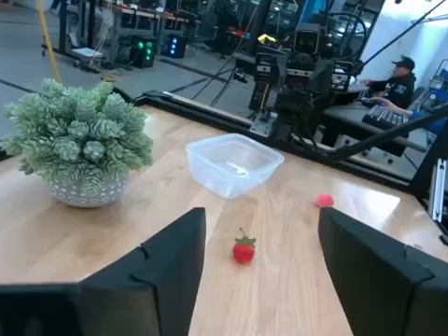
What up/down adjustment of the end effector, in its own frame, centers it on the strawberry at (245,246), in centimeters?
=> down: 16 centimeters
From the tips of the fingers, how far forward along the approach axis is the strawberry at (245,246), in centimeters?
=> 22 centimeters
